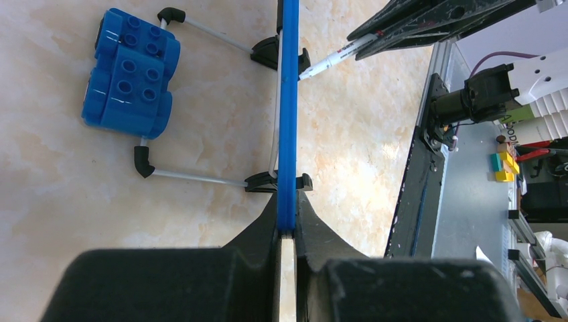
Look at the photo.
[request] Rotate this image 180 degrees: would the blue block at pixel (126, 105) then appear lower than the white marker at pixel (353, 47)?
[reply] no
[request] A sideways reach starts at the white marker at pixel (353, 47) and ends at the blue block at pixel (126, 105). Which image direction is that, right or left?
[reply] left
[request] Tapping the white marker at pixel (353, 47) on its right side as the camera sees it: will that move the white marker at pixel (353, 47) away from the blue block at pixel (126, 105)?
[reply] no
